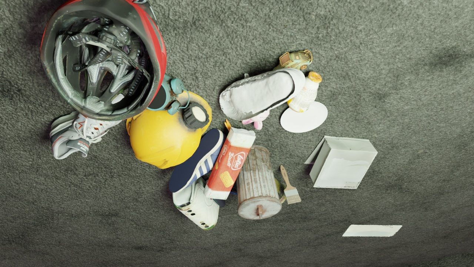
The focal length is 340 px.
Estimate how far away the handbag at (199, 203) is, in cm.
117.0
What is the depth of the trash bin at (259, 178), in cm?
104.5
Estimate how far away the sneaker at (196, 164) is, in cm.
102.5
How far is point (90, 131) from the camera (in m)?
0.799
